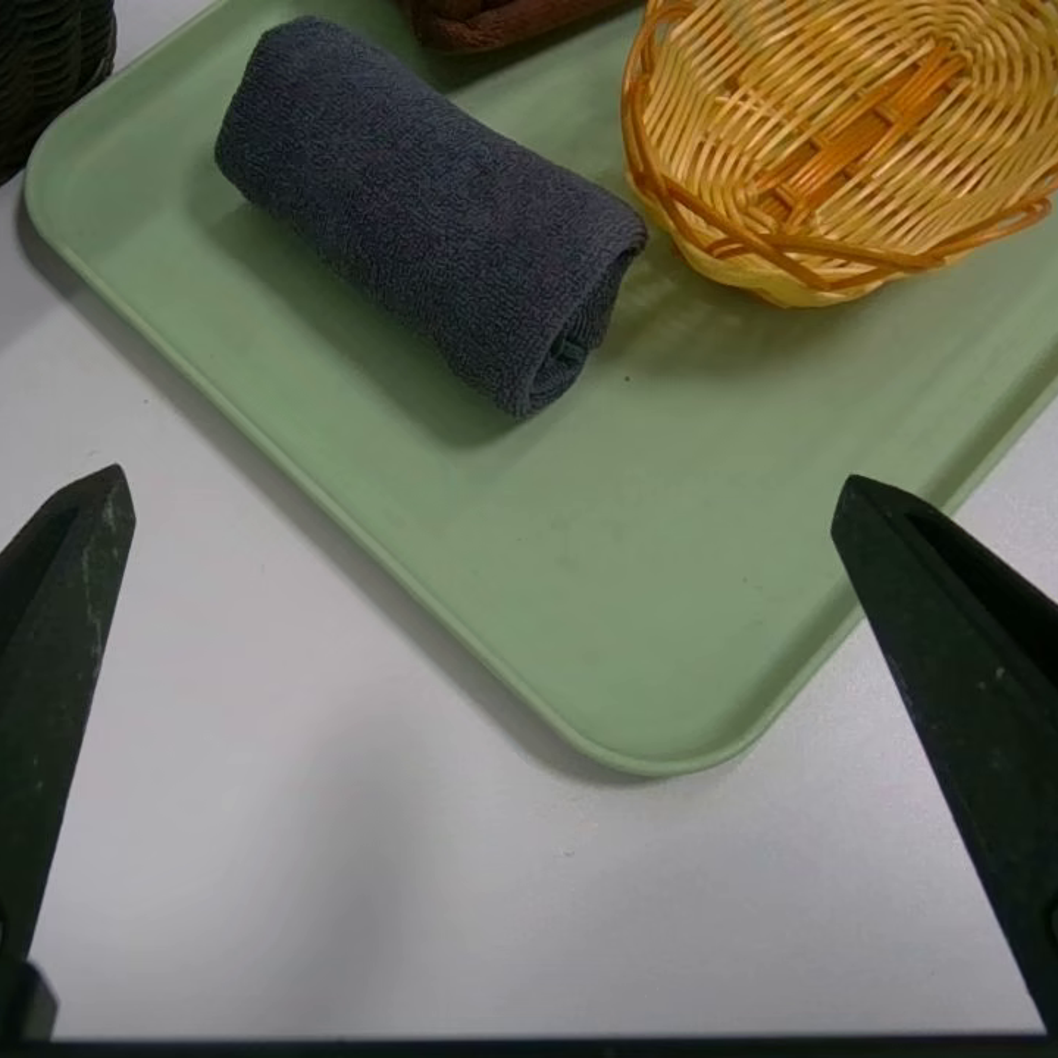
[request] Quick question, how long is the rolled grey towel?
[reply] 118 mm, roughly.
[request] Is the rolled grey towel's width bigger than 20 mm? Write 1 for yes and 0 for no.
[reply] 1
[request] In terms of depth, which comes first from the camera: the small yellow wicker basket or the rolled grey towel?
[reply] The closer one is the rolled grey towel.
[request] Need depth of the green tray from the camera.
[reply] Roughly 245 mm from the viewpoint.
